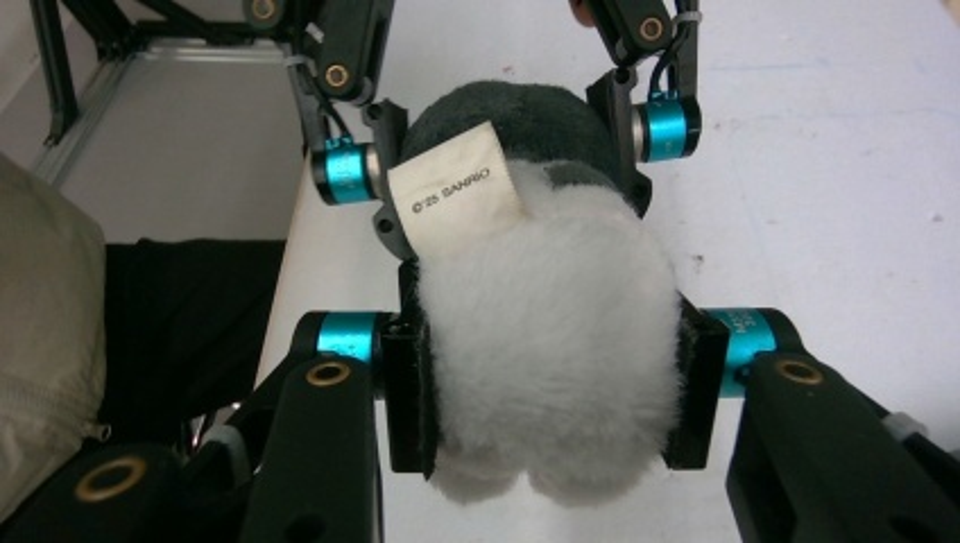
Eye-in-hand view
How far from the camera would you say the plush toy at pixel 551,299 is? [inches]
It's about 2.7 in away.
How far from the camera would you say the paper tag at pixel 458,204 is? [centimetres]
Around 7.9 cm.
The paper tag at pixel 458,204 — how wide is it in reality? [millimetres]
Best guess: 19 mm.
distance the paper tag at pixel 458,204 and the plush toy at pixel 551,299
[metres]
~0.022 m
